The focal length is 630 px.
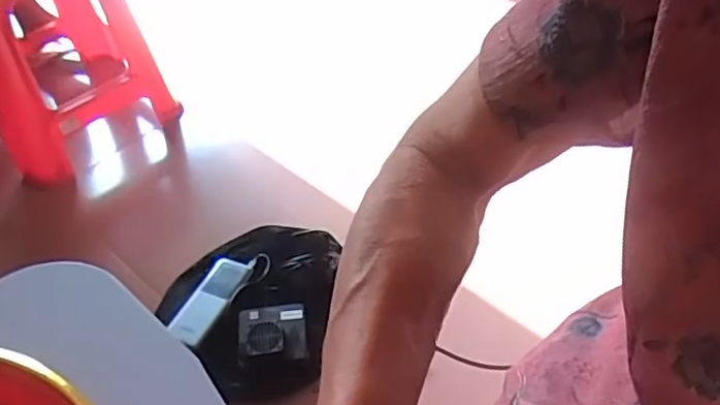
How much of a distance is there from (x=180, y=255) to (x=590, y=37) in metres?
1.511

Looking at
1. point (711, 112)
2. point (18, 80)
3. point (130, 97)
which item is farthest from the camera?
point (130, 97)

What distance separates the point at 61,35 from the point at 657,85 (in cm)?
198.0

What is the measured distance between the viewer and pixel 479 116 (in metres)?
0.308

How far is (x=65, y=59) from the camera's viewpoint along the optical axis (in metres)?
1.942

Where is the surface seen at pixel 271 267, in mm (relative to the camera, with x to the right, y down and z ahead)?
(-114, 83, 819)

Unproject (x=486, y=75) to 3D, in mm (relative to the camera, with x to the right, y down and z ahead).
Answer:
(59, -59, 297)

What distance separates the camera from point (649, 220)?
24.7 centimetres

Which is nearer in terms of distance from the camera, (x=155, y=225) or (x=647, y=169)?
(x=647, y=169)

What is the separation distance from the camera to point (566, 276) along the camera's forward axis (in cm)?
111.7

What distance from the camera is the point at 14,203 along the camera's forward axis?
1.546 m

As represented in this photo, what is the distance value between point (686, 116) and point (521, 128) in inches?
3.18

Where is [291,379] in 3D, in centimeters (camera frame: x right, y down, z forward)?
(-7.9, 20.3, 72.6)

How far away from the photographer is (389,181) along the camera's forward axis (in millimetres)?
326

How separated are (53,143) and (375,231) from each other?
1.458m

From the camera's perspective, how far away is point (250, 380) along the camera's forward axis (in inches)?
28.45

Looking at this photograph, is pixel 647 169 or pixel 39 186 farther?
pixel 39 186

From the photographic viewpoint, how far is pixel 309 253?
796mm

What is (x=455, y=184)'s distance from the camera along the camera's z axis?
0.317m

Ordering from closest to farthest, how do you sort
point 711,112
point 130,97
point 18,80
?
1. point 711,112
2. point 18,80
3. point 130,97

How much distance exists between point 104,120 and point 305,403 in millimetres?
1199

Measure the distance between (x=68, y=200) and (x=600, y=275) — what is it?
1.259 meters

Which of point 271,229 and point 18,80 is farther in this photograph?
point 18,80
